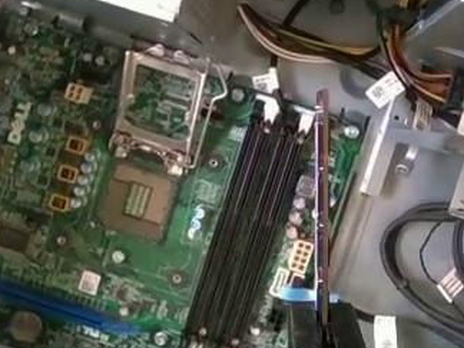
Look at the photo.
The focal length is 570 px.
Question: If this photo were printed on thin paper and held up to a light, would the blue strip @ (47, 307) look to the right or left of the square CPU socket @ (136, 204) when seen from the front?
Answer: left

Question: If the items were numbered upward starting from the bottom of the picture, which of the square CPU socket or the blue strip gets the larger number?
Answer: the square CPU socket

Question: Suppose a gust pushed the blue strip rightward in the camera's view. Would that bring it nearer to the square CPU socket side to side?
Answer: yes

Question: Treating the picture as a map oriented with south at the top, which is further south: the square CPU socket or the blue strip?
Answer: the square CPU socket

